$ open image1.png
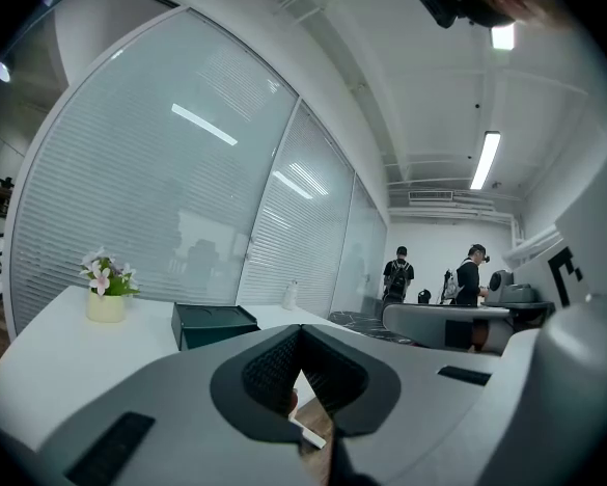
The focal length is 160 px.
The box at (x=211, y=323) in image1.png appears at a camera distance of 391 mm.
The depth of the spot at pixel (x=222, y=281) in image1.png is 736 mm.
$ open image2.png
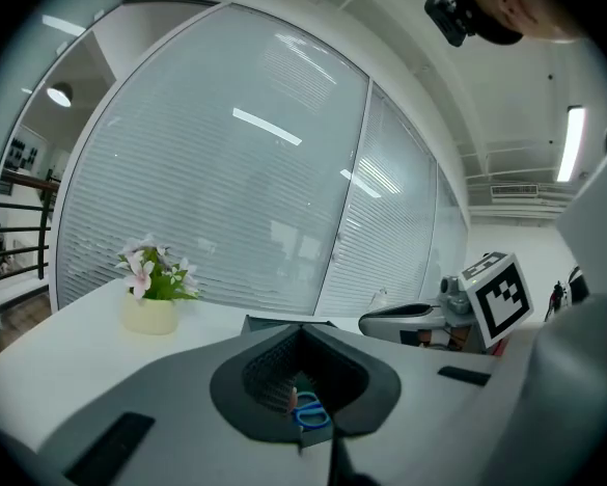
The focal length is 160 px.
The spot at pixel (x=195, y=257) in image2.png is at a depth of 455 mm.
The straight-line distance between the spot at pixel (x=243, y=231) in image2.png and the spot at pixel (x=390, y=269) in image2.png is 888 mm.
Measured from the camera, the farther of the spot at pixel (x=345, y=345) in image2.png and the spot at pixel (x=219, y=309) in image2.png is the spot at pixel (x=219, y=309) in image2.png.
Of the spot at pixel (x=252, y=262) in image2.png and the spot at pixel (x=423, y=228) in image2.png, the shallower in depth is the spot at pixel (x=252, y=262) in image2.png.
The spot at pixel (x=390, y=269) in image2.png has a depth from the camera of 918 mm.
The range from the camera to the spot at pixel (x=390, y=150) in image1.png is 2562 mm.
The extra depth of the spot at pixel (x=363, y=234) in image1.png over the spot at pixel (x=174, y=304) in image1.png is 1760 mm.
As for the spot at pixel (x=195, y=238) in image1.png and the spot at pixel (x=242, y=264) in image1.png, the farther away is the spot at pixel (x=242, y=264) in image1.png.
